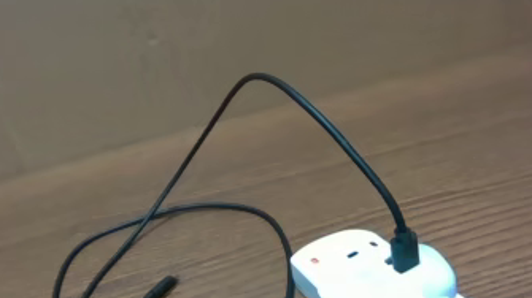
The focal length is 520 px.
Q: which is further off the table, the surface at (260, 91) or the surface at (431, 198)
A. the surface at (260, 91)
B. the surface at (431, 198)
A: A
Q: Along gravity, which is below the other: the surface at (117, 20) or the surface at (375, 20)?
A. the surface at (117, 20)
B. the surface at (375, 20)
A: B
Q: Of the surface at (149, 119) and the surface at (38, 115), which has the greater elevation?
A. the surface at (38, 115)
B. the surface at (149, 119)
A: A
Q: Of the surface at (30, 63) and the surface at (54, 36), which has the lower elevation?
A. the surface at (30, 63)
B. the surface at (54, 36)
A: A
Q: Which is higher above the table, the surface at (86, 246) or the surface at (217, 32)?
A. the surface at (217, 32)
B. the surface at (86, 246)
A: A
